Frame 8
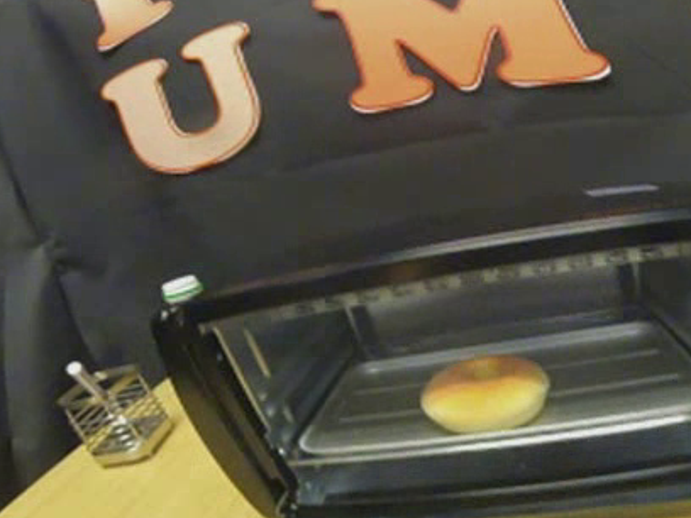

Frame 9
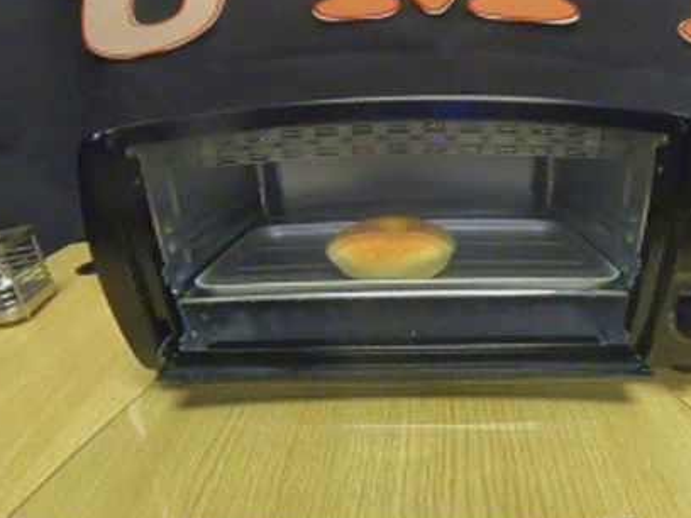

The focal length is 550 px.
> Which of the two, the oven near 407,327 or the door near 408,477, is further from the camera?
The oven
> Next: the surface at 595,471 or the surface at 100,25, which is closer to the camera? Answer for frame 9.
The surface at 595,471
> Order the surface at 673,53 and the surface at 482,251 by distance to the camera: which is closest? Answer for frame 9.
The surface at 482,251
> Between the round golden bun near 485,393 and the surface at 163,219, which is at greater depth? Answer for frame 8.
The surface at 163,219
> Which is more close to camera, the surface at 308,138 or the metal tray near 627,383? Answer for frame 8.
The metal tray near 627,383
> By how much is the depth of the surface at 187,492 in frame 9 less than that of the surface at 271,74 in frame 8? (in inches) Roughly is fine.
19 in
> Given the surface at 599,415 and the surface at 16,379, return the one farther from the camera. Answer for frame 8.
The surface at 16,379
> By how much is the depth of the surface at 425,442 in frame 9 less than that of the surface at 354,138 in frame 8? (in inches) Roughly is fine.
18 in
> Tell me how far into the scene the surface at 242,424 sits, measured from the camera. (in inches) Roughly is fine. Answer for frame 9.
12 in
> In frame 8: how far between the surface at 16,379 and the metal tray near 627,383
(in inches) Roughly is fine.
39 in
